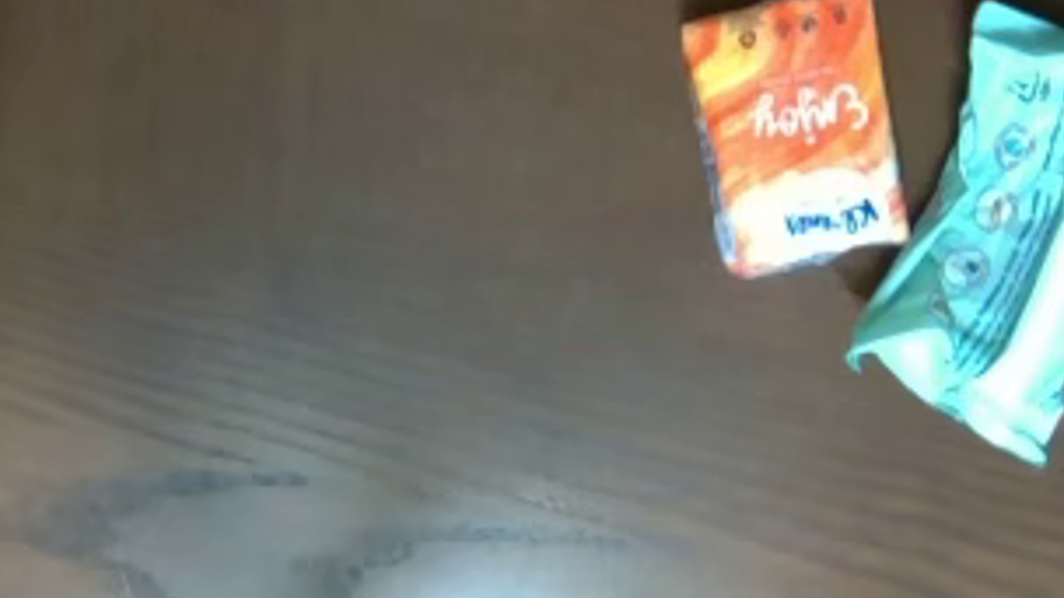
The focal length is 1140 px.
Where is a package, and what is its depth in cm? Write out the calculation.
Pixel: (782, 57)
Edges: (773, 2), (819, 260)
Apparent size = √((819 - 773)² + (260 - 2)²) = 262 px
True size ≈ 7.3 cm
Depth = focal length × true size / apparent size = 1140 × 7.3 / 262 = 31.8 cm
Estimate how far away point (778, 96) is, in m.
0.32
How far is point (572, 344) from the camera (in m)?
0.37
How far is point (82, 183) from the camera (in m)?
0.37
